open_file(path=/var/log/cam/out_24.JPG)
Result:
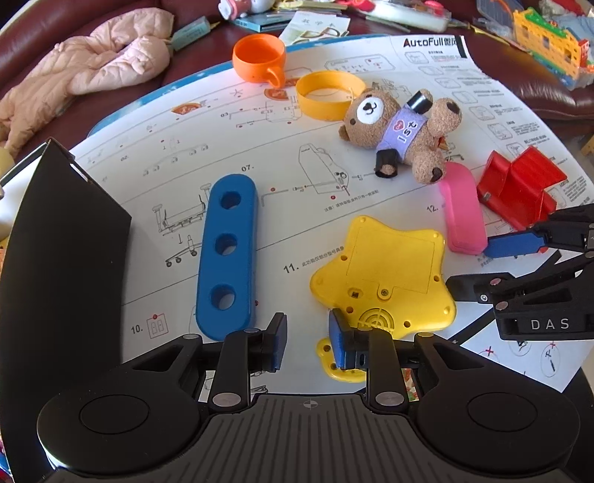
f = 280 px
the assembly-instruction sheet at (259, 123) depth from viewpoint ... 28 cm
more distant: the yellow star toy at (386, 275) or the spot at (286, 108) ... The spot at (286, 108)
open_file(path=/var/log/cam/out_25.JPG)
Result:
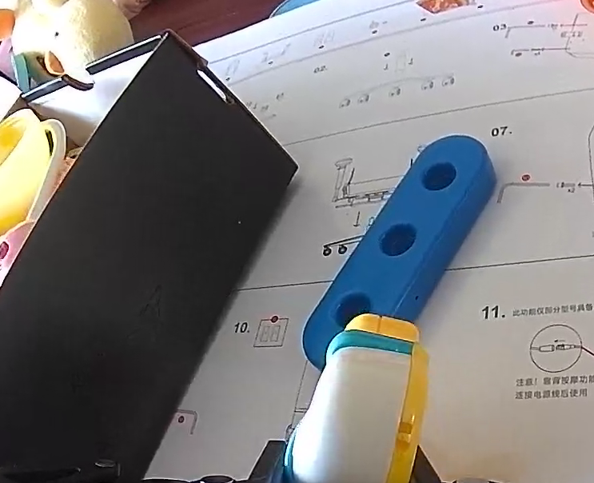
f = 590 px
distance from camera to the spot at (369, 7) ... 45 cm
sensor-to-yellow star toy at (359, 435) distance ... 11 cm
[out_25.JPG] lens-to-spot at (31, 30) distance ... 66 cm
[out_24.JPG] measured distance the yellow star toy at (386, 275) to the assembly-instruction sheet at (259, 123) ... 21 cm
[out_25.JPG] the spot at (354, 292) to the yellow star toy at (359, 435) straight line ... 16 cm
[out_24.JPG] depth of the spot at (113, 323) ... 17 cm
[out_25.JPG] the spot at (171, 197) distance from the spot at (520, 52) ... 22 cm
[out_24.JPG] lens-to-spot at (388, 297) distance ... 17 cm
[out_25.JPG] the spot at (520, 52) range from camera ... 33 cm
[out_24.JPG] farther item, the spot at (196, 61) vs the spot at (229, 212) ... The spot at (196, 61)
